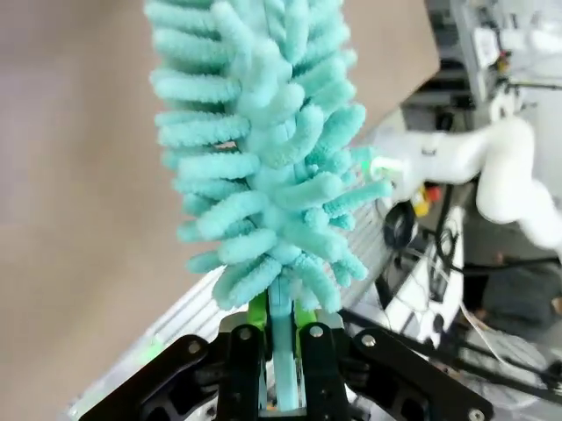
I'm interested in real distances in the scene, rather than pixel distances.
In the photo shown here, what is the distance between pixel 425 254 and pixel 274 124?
0.964m

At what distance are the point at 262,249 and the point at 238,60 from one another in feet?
0.201

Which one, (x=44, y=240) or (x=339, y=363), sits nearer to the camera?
(x=339, y=363)

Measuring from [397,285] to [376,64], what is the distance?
632mm

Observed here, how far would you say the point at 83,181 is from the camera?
27.9 cm

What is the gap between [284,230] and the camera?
0.108m

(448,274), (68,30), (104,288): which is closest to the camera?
(68,30)

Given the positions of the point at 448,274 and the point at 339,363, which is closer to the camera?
the point at 339,363

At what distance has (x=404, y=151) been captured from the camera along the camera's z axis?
722 mm

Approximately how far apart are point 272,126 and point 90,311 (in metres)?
0.326

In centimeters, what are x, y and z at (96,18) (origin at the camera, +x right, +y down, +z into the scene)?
(-18.9, -20.1, 24.2)

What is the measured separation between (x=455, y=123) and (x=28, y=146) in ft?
10.885

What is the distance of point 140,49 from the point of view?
283 mm

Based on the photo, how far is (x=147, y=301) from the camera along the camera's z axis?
349mm

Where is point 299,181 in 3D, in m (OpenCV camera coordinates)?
(0.006, -0.012, 0.108)

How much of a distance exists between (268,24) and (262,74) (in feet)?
0.059

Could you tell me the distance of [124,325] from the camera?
332 mm

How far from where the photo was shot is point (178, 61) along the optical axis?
0.091 meters

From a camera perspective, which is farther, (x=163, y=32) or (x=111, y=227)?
(x=111, y=227)

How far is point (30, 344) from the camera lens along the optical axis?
0.839 feet

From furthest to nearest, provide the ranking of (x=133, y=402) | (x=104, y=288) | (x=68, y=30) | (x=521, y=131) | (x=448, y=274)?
(x=448, y=274) → (x=521, y=131) → (x=104, y=288) → (x=68, y=30) → (x=133, y=402)

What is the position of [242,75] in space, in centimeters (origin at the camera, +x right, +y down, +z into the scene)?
(-1.2, -4.3, 9.1)

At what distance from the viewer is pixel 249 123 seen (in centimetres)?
9.7
